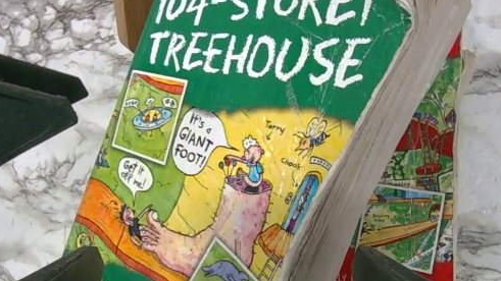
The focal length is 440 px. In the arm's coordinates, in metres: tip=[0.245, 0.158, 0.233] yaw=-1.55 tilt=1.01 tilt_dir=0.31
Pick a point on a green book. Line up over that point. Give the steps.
Green book: at (296, 44)
Going straight down, the gripper lands at: (241, 252)
Offset right in the picture ~ 0.024 m
Offset up in the picture ~ 0.074 m
Picture right, in the arm's axes = (cos(yaw), sin(yaw)) = (cos(-1.55), sin(-1.55)) = (0.021, -1.000)
Picture up, in the arm's axes = (-sin(yaw), cos(yaw)) = (1.000, 0.021)
Move = offset right * picture right + offset up * picture up = 0.024 * (0.021, -1.000) + 0.074 * (1.000, 0.021) = (0.075, -0.022) m
New position = tip + move = (0.245, 0.158) + (0.075, -0.022) = (0.320, 0.136) m
Distance to move = sqrt(0.075**2 + (-0.022)**2) = 0.078 m
Lined up before the move (within 0.02 m)? 0.078 >= 0.02, so no
